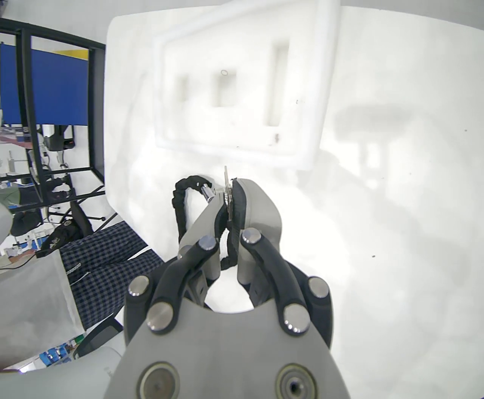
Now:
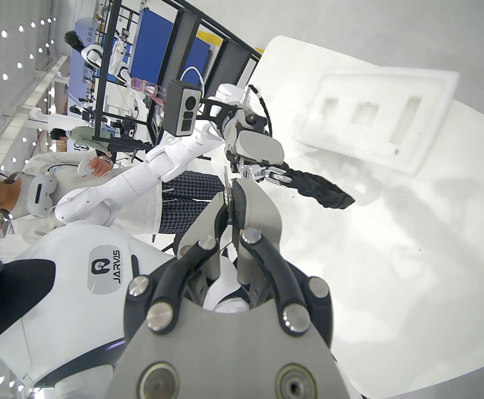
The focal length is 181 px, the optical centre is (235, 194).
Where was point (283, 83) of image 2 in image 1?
[135, 73]
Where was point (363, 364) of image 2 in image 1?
out of view
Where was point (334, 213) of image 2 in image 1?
hidden
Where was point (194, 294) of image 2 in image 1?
on the gripper
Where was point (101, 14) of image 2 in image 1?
out of view
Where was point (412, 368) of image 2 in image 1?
out of view
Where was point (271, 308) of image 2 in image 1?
on the gripper
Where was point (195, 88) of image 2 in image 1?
out of view
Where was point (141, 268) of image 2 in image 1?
out of view
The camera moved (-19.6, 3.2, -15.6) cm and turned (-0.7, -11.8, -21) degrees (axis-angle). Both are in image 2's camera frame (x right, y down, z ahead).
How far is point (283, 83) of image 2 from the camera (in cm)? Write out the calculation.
Match in image 1: (135, 73)
Lens distortion: too large to triangulate
Estimated depth ≈ 60.5 cm
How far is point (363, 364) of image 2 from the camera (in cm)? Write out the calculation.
Match in image 1: out of view, so can't triangulate
Estimated depth ≈ 39.7 cm
